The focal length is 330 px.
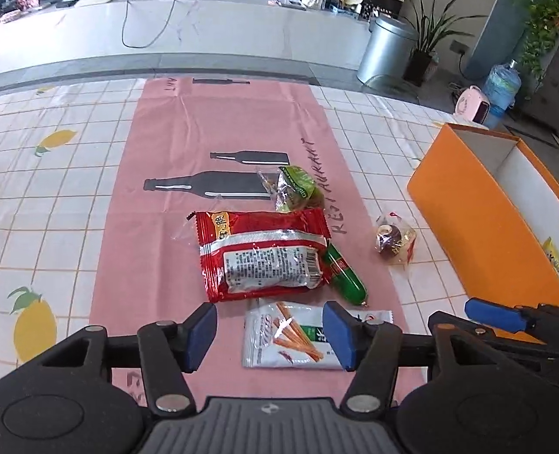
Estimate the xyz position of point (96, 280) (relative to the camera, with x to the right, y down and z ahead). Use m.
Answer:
(-0.164, 0.047, 0.255)

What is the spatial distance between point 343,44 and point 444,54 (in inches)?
39.10

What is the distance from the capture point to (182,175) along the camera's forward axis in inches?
13.98

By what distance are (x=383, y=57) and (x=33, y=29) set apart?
1.85 metres

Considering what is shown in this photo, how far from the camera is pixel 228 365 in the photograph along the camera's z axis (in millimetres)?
236

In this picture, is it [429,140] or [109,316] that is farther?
[429,140]

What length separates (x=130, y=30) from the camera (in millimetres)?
1265

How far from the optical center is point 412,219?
1.280 ft

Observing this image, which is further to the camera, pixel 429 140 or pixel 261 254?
pixel 429 140

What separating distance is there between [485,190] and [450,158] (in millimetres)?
63

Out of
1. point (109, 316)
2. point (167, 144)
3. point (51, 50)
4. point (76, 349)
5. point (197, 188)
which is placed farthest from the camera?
point (51, 50)

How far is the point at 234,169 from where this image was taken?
0.38 metres

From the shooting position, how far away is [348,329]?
10.5 centimetres

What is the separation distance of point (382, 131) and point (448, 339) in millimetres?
481

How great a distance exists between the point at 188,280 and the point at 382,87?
1.70 meters

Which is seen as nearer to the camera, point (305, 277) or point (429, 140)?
point (305, 277)

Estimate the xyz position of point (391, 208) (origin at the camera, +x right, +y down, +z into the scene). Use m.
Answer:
(0.143, -0.024, 0.396)

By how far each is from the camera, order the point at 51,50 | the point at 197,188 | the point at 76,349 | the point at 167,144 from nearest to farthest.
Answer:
1. the point at 76,349
2. the point at 197,188
3. the point at 167,144
4. the point at 51,50

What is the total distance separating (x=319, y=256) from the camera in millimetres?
288

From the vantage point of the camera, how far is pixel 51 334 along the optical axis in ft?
0.70

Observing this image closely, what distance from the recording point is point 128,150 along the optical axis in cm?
36.5

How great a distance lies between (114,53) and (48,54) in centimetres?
39.0

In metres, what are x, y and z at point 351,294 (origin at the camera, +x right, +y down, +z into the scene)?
(0.066, 0.061, 0.285)
